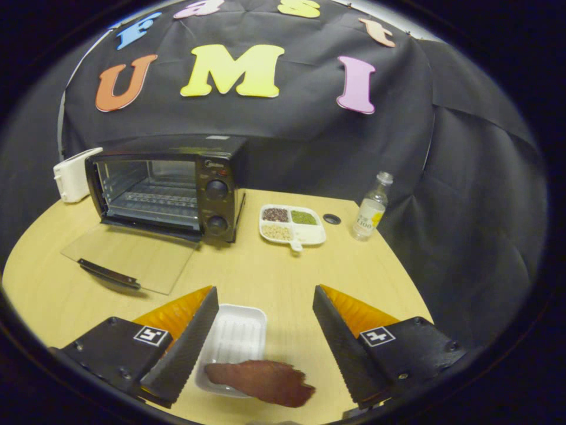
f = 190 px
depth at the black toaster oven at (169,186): 46.6 cm
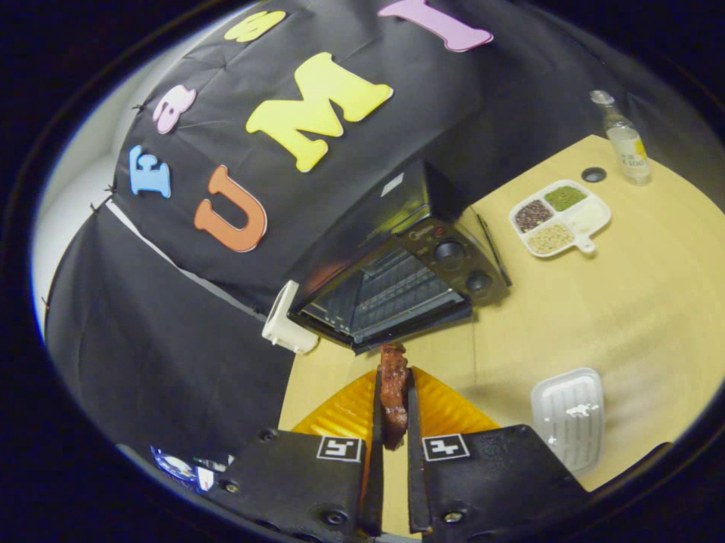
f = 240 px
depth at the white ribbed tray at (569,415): 13.5 cm
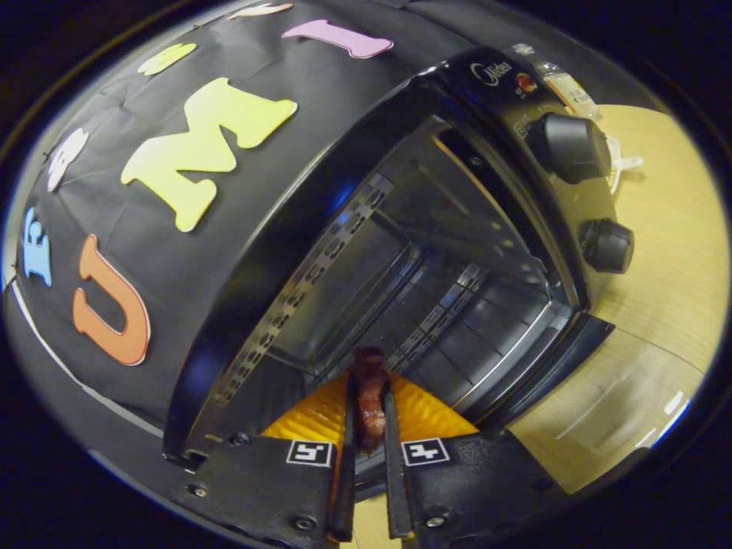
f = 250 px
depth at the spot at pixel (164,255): 36.8 cm
